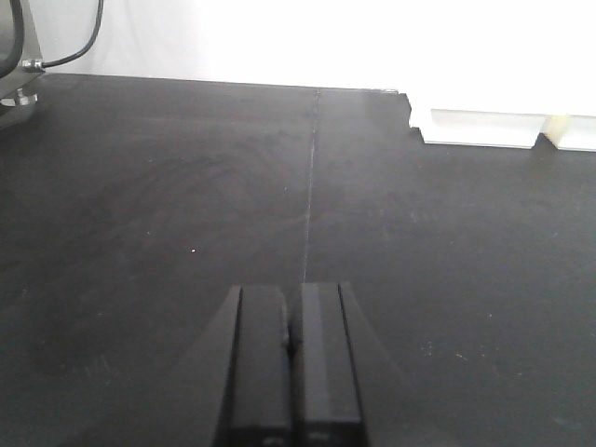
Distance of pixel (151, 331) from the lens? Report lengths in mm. Its depth is about 309 mm.
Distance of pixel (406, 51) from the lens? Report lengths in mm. Its depth is about 720 mm.
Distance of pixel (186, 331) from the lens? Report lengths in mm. Its depth is about 309 mm.
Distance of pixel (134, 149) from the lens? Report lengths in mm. Its depth is about 542 mm.
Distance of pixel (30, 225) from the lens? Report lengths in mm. Its depth is about 406 mm.
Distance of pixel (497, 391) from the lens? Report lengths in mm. Its depth is about 276 mm.
